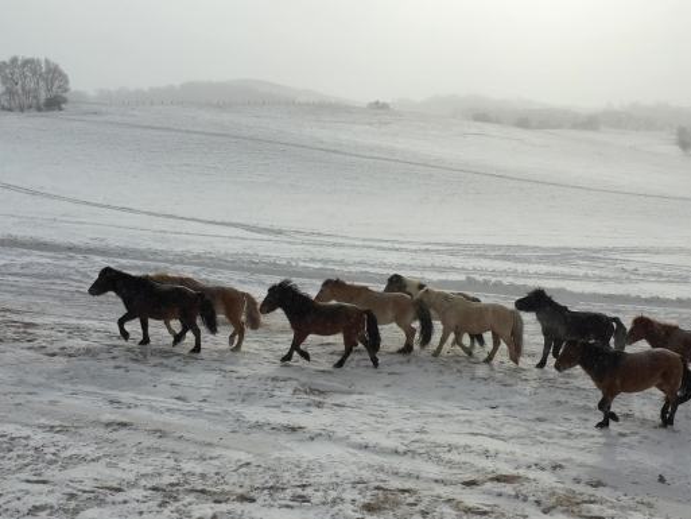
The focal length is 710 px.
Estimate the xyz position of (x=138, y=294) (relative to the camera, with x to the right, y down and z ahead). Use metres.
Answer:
(-3.16, 0.54, 10.81)

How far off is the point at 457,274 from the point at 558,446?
13400 mm

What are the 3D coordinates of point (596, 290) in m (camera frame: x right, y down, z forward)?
(6.68, 0.83, 18.94)

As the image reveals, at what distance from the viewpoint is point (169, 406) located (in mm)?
8006

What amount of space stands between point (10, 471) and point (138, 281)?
501 centimetres

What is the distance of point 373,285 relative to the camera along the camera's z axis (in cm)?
1872

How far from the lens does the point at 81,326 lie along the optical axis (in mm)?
11534

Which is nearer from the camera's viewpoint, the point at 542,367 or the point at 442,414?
the point at 442,414

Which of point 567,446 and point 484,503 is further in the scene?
point 567,446

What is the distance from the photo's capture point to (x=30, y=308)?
12817 millimetres

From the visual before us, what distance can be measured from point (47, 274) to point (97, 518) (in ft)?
38.4

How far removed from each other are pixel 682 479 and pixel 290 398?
4352 mm

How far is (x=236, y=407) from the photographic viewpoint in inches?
321

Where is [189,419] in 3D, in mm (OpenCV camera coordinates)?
(-1689, 1733, 7656)

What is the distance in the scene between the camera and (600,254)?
27.4 meters

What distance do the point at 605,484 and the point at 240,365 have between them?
5179 millimetres

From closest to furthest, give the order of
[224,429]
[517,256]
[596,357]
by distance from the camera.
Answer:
[224,429] < [596,357] < [517,256]

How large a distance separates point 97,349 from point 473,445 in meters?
5.60

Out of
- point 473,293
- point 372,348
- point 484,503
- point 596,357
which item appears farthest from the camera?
point 473,293

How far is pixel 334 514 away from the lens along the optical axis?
5851 mm

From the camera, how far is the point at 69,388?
27.5 ft

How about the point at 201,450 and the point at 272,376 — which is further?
the point at 272,376

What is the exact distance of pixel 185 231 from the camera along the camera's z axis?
27.5 m
